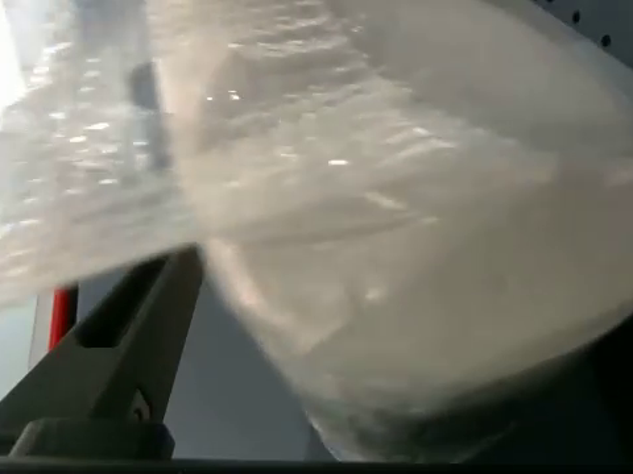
Seen from the camera, pixel [180, 406] lies at a depth of 8 inches.
The z-distance from the camera to pixel [232, 346] is 8 inches.
The distance of pixel [232, 346] from pixel [263, 394] is about 1 inch.
The direct distance between pixel [232, 352] and pixel [608, 40] works out to 10 inches.
